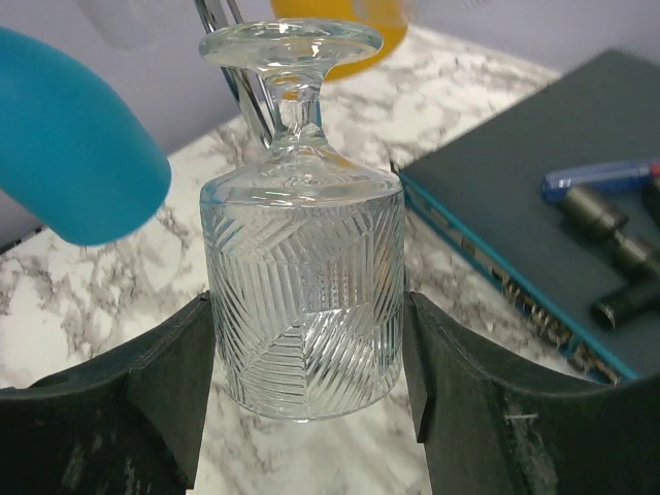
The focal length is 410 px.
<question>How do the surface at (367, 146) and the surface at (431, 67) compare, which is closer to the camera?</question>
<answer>surface at (367, 146)</answer>
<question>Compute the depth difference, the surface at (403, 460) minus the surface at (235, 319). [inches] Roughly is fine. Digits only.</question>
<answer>7</answer>
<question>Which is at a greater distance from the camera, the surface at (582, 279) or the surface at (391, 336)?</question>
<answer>surface at (582, 279)</answer>
